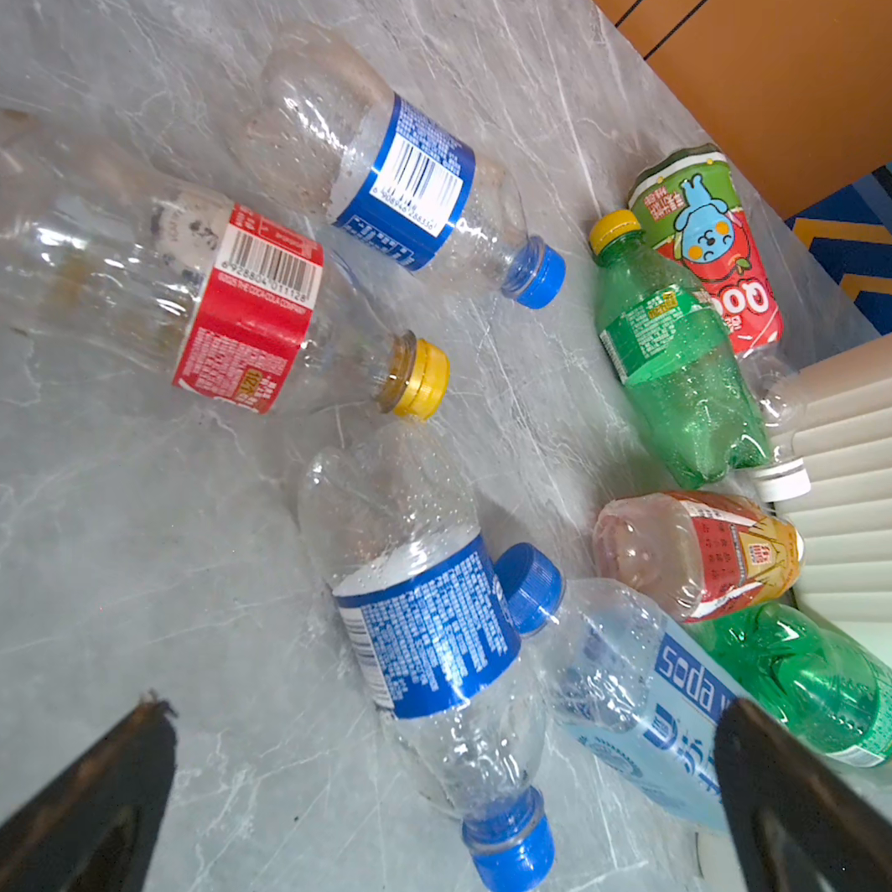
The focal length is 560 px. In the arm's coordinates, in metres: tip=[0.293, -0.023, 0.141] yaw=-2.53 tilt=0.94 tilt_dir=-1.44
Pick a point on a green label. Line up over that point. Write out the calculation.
Green label: pixel (665, 332)
Spot straight below the gripper: (244, 678)
Gap right in the picture ~ 0.191 m
Gap up in the picture ~ 0.153 m
Picture right, in the arm's axes = (cos(yaw), sin(yaw)) = (cos(-2.53), sin(-2.53)) = (-0.819, -0.574)
Picture up, in the arm's axes = (-sin(yaw), cos(yaw)) = (0.574, -0.819)
Move = gap right * picture right + gap up * picture up = 0.191 * (-0.819, -0.574) + 0.153 * (0.574, -0.819) = (-0.069, -0.235) m
New position = tip + move = (0.293, -0.023) + (-0.069, -0.235) = (0.224, -0.258) m
Length of the move = sqrt((-0.069)**2 + (-0.235)**2) = 0.245 m
Lined up before the move (within 0.02 m)? 0.245 >= 0.02, so no
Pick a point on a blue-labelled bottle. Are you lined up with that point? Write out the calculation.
Blue-labelled bottle: pixel (335, 143)
Spot straight below the gripper: (244, 678)
Gap right in the picture ~ 0.001 m
Gap up in the picture ~ 0.175 m
Picture right, in the arm's axes = (cos(yaw), sin(yaw)) = (cos(-2.53), sin(-2.53)) = (-0.819, -0.574)
Picture up, in the arm's axes = (-sin(yaw), cos(yaw)) = (0.574, -0.819)
Move = gap right * picture right + gap up * picture up = 0.001 * (-0.819, -0.574) + 0.175 * (0.574, -0.819) = (0.100, -0.144) m
New position = tip + move = (0.293, -0.023) + (0.100, -0.144) = (0.393, -0.167) m
Length of the move = sqrt(0.100**2 + (-0.144)**2) = 0.175 m
Lined up (within 0.02 m)? 0.175 >= 0.02, so no
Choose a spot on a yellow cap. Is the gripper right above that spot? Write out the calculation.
Yellow cap: pixel (620, 220)
Spot straight below the gripper: (244, 678)
Gap right in the picture ~ 0.187 m
Gap up in the picture ~ 0.229 m
Picture right, in the arm's axes = (cos(yaw), sin(yaw)) = (cos(-2.53), sin(-2.53)) = (-0.819, -0.574)
Picture up, in the arm's axes = (-sin(yaw), cos(yaw)) = (0.574, -0.819)
Move = gap right * picture right + gap up * picture up = 0.187 * (-0.819, -0.574) + 0.229 * (0.574, -0.819) = (-0.022, -0.295) m
New position = tip + move = (0.293, -0.023) + (-0.022, -0.295) = (0.271, -0.318) m
Length of the move = sqrt((-0.022)**2 + (-0.295)**2) = 0.296 m
Lined up (within 0.02 m)? 0.296 >= 0.02, so no
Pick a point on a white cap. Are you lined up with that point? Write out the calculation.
White cap: pixel (782, 482)
Spot straight below the gripper: (244, 678)
Gap right in the picture ~ 0.298 m
Gap up in the picture ~ 0.090 m
Picture right, in the arm's axes = (cos(yaw), sin(yaw)) = (cos(-2.53), sin(-2.53)) = (-0.819, -0.574)
Picture up, in the arm's axes = (-sin(yaw), cos(yaw)) = (0.574, -0.819)
Move = gap right * picture right + gap up * picture up = 0.298 * (-0.819, -0.574) + 0.090 * (0.574, -0.819) = (-0.192, -0.245) m
New position = tip + move = (0.293, -0.023) + (-0.192, -0.245) = (0.101, -0.268) m
Length of the move = sqrt((-0.192)**2 + (-0.245)**2) = 0.311 m
Lined up (within 0.02 m)? 0.311 >= 0.02, so no
